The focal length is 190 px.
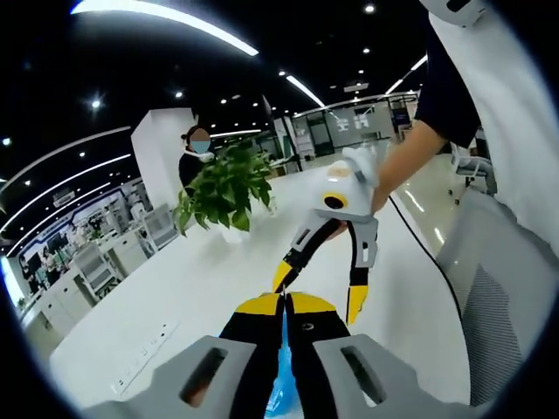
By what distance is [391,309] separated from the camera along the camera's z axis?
0.784 feet

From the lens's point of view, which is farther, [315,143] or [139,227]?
[315,143]

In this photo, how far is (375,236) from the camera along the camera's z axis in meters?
0.204

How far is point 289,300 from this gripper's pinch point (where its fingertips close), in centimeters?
0.9

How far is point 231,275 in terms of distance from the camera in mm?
490

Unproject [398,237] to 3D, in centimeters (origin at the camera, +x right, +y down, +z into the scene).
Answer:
(29.6, 7.1, 40.4)

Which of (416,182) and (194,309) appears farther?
(416,182)

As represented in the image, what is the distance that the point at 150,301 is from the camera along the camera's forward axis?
1.420 ft

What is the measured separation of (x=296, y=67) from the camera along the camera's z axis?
3.071 m

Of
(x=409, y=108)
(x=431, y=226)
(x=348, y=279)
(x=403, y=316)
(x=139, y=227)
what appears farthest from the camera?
(x=409, y=108)

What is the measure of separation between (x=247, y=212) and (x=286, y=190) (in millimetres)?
648

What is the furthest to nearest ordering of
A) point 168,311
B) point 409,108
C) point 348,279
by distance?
point 409,108
point 168,311
point 348,279

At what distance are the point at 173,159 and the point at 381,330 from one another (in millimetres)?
3480

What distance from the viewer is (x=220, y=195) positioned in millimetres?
525

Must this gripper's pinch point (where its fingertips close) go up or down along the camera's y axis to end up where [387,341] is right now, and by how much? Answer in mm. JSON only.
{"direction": "down", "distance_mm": 136}

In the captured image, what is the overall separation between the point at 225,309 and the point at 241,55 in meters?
3.421

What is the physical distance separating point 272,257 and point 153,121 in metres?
3.362

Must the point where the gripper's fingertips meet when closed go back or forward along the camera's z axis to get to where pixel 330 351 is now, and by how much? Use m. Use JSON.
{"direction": "back", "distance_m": 0.068}

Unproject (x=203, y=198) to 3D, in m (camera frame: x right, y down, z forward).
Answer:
(-0.262, -0.039, 0.565)

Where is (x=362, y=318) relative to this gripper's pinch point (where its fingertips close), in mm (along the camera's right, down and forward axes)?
(129, 122, 133)

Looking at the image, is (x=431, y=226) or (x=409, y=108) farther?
(x=409, y=108)

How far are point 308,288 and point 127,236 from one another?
256.8 cm

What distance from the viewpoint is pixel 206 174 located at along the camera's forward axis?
0.628 meters

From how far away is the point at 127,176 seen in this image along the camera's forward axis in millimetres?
4022

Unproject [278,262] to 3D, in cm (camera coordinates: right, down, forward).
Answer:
(-1.4, 14.2, 48.9)

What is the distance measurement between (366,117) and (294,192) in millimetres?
5202

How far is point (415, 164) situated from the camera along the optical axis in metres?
0.238
